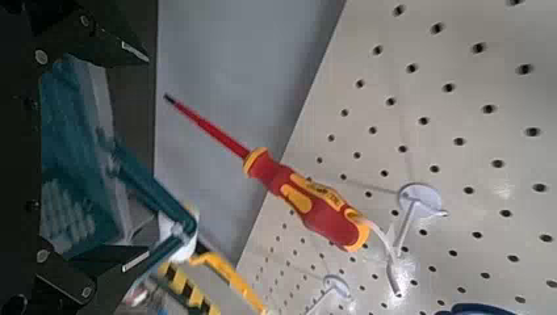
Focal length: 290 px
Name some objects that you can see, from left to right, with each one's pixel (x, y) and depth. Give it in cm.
yellow tool: [210, 259], 33.2 cm
red yellow screwdriver: [319, 208], 18.7 cm
white pegboard hook: [333, 284], 35.1 cm
white pegboard hook: [417, 201], 24.5 cm

